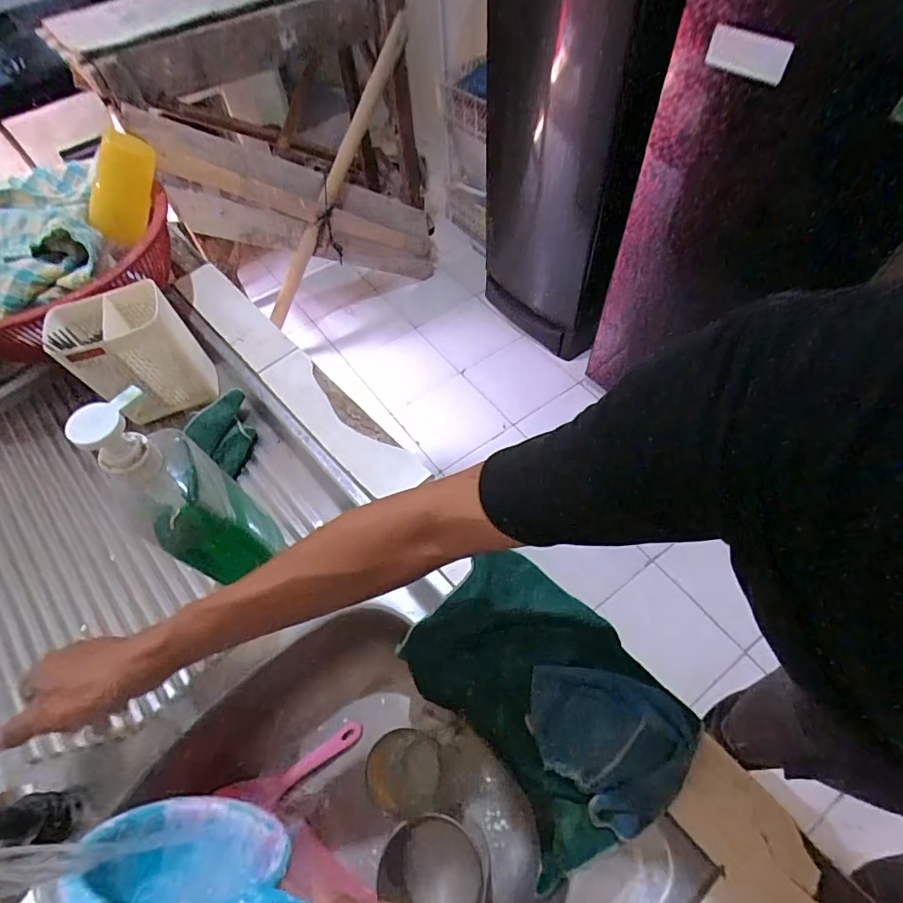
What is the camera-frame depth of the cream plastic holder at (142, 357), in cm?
62.0
